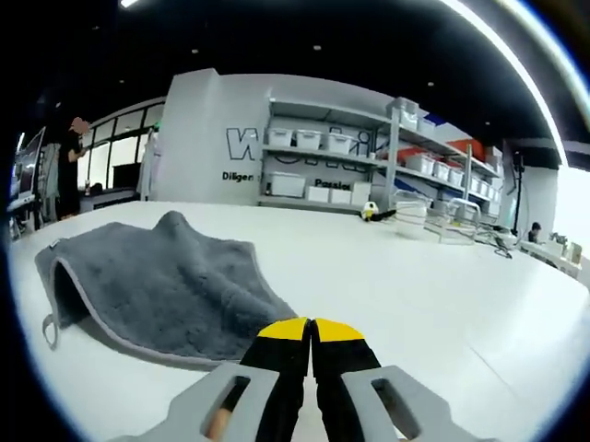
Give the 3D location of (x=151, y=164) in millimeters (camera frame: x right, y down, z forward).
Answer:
(-2090, -889, 1923)

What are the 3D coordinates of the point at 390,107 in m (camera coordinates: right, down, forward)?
(1.200, -1.739, 2.178)

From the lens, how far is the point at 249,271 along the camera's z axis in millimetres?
273

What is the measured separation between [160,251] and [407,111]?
2821mm

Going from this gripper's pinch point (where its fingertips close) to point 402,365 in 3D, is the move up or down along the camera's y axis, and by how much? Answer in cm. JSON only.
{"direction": "down", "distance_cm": 6.6}

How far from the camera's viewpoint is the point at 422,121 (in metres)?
2.056

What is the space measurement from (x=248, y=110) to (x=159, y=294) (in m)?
2.838

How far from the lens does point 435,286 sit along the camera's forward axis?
0.914 feet

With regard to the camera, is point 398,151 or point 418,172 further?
point 398,151

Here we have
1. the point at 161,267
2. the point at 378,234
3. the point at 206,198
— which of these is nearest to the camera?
the point at 161,267

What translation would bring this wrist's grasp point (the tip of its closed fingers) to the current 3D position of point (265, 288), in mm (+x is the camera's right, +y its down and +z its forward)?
(-63, 21, 114)

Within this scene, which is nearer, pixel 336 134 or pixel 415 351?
pixel 415 351

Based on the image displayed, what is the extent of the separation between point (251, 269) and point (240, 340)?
0.137m

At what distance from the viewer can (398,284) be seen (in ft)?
0.944

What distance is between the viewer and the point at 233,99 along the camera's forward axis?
2.213m

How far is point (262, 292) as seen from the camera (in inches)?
9.08

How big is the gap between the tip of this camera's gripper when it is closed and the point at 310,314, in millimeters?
85

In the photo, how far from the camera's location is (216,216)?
64.9 cm

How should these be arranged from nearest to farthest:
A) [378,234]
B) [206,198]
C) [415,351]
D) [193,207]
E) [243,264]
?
[415,351] → [243,264] → [378,234] → [193,207] → [206,198]

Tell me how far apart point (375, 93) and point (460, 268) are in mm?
3176

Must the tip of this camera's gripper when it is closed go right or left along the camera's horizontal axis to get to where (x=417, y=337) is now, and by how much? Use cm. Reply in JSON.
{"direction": "right", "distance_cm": 11.0}

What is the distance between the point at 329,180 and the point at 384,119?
3.752 ft

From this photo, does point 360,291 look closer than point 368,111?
Yes

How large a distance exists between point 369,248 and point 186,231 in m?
0.414

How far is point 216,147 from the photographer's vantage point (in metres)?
2.349

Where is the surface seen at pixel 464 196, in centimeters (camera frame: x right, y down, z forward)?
(252.4, -52.9, 232.1)

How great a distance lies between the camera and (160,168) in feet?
7.007
